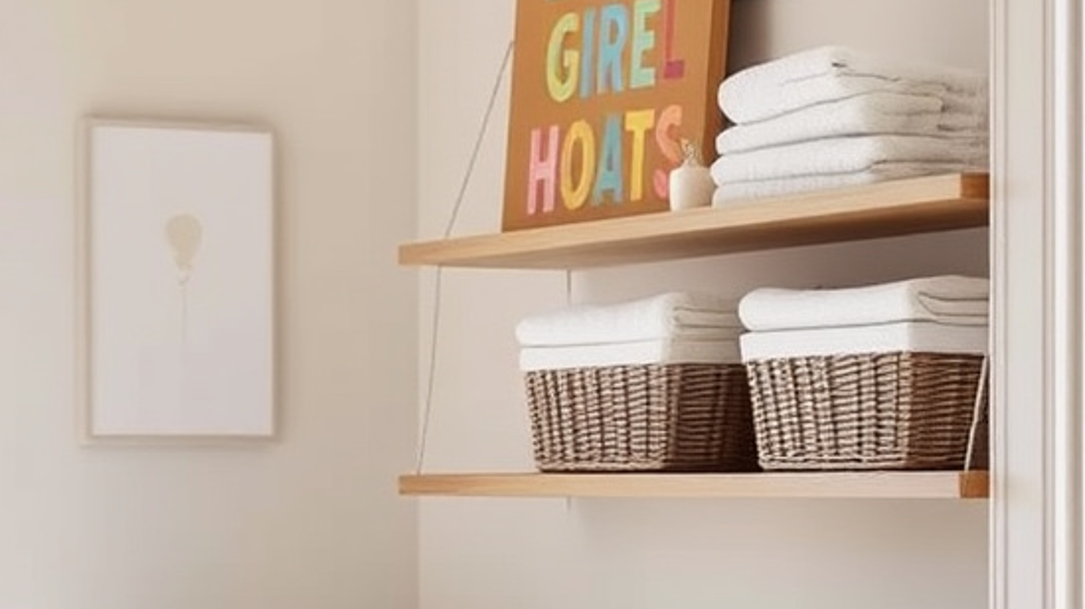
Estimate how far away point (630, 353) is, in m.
3.510
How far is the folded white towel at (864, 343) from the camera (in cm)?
315.6
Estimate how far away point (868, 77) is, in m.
3.211
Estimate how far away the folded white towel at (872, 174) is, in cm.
320.3
